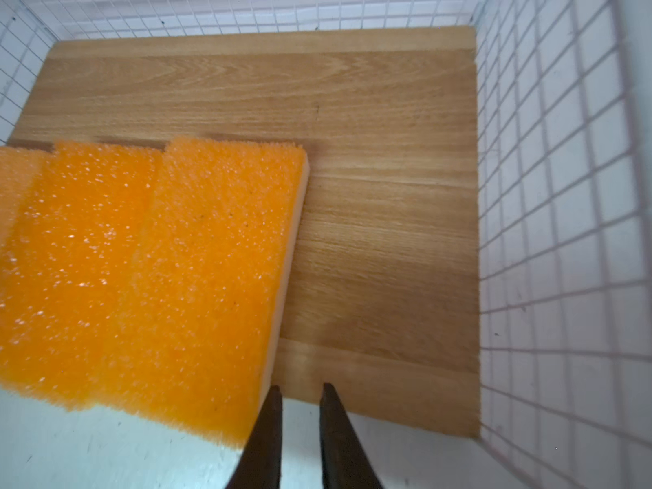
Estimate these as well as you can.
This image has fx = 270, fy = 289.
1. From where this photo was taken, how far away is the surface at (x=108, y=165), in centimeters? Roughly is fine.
It's roughly 13 centimeters from the lens.
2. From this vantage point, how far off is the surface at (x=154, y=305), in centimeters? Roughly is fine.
It's about 11 centimeters away.
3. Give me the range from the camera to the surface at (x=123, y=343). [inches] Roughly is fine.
Somewhere near 4 inches.
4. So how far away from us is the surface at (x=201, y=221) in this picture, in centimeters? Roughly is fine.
Close to 12 centimeters.
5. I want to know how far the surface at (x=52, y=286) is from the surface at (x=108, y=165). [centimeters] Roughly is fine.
About 6 centimeters apart.
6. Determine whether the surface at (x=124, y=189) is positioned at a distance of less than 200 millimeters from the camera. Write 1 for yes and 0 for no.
1
